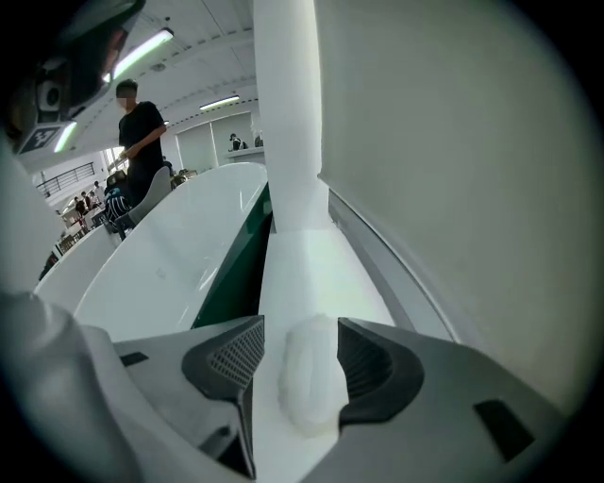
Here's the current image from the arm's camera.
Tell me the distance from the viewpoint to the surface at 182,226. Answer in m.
0.619 m.
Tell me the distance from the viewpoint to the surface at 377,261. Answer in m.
0.304 m.
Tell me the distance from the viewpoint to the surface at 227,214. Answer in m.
0.750 m.
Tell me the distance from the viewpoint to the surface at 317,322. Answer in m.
0.246 m.
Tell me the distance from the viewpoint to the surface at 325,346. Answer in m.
0.208 m.
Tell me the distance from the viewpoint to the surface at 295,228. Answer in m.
0.508 m.
